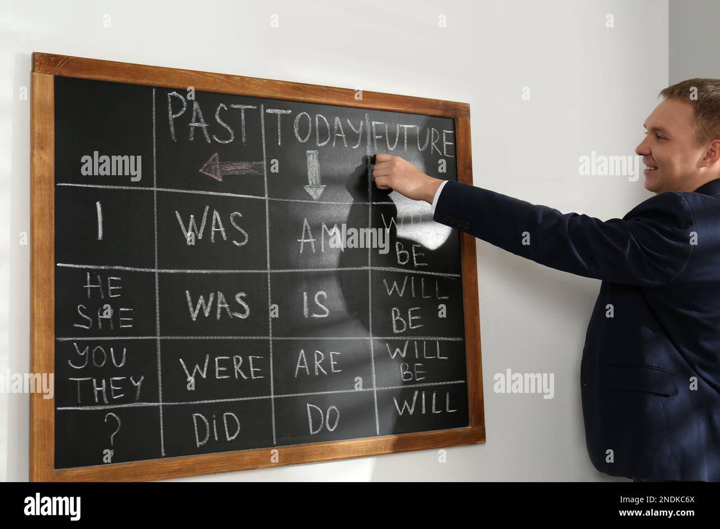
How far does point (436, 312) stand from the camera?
2047 millimetres

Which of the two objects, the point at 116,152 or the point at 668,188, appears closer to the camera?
the point at 116,152

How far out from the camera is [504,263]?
2.21m

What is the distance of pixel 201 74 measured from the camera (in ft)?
5.75

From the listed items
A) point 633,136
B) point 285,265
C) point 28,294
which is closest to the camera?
point 28,294

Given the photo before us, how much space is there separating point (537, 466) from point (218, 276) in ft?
4.25

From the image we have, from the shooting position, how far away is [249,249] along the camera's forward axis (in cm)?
179

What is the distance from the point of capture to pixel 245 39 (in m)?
1.85

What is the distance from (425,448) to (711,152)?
4.28 feet

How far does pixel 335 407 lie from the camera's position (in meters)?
1.87

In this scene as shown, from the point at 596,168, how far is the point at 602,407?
919mm

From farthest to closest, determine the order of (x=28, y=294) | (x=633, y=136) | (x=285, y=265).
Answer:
(x=633, y=136)
(x=285, y=265)
(x=28, y=294)

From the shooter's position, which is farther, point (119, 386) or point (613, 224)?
point (613, 224)

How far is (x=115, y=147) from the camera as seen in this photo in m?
1.65

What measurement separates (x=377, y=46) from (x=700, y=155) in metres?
1.09

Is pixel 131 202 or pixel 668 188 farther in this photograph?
pixel 668 188

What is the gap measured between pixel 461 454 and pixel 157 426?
3.20ft

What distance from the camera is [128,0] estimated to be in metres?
1.71

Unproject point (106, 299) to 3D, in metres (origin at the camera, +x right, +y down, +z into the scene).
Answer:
(-0.65, 0.09, 1.62)

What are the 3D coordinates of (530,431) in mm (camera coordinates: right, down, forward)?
(598, 583, 2215)

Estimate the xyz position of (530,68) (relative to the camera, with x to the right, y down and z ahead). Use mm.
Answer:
(627, -718, 2326)

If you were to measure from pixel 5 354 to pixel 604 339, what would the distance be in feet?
5.79

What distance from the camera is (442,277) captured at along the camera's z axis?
2.07 m
